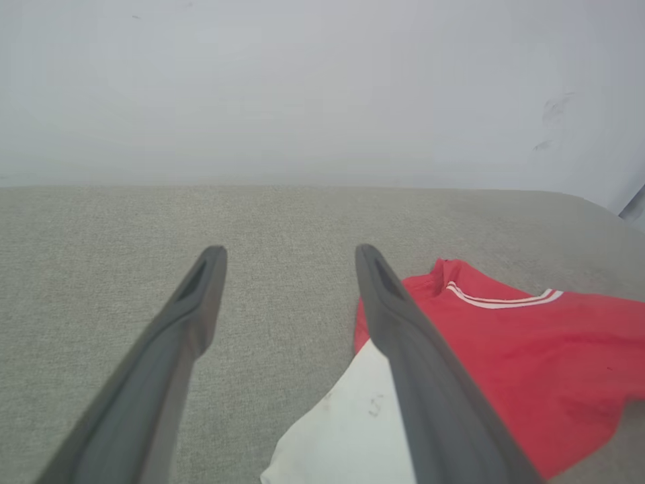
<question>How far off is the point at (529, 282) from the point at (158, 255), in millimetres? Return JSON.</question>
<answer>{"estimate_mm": 380}</answer>
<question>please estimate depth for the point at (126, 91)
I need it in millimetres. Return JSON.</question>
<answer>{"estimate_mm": 468}</answer>
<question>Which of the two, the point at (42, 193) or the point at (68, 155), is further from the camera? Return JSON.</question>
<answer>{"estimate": "point at (68, 155)"}</answer>
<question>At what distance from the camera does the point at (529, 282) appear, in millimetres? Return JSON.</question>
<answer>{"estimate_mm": 361}</answer>
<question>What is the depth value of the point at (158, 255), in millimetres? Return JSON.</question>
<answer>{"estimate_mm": 291}</answer>
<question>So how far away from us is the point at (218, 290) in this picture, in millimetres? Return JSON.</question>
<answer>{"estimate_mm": 90}</answer>
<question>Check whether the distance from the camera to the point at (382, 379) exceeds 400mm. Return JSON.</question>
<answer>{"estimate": false}</answer>
